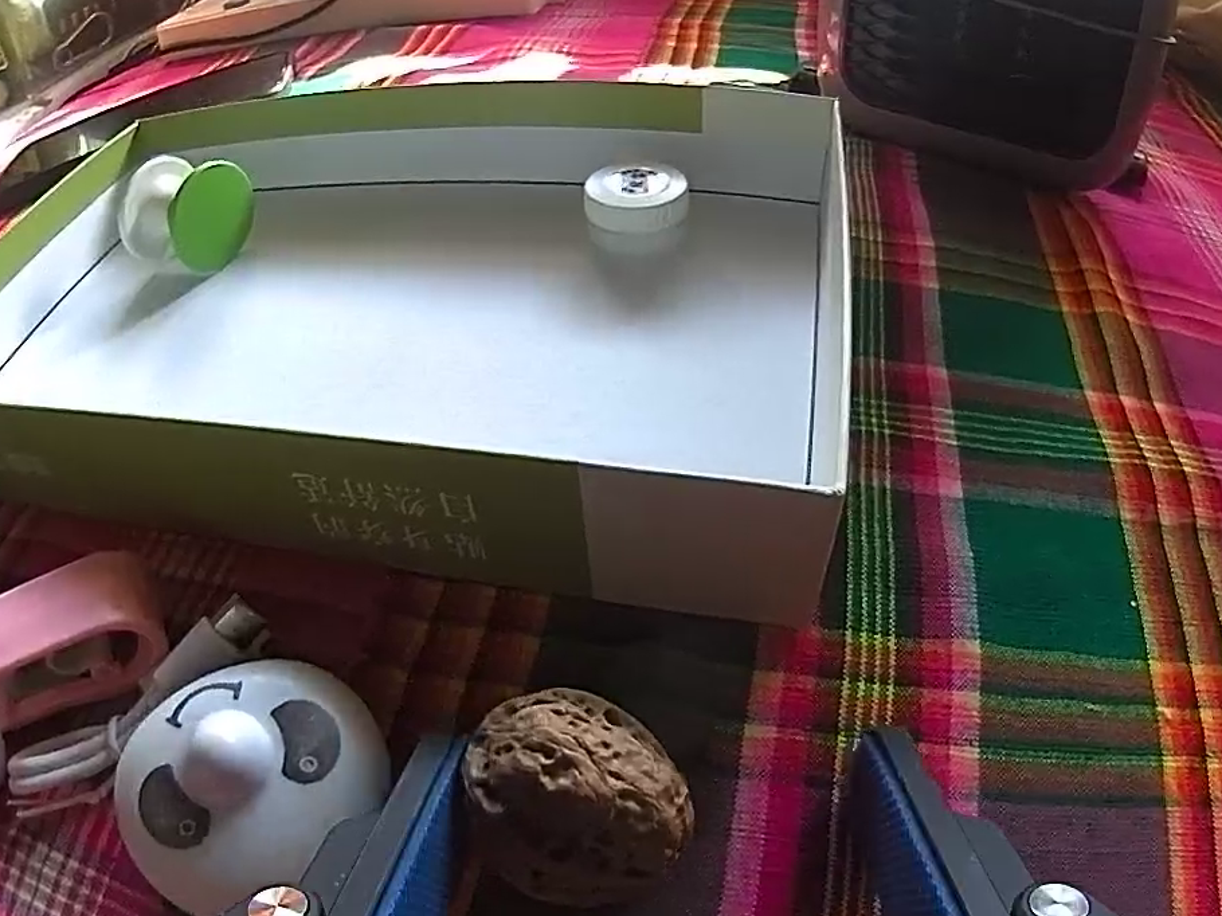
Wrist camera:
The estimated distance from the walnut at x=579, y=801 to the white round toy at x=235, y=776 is 4.9cm.
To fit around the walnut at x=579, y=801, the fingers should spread 2.7cm.
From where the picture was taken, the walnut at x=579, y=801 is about 9.7cm away.
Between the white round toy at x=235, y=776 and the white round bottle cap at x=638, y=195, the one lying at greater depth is the white round bottle cap.
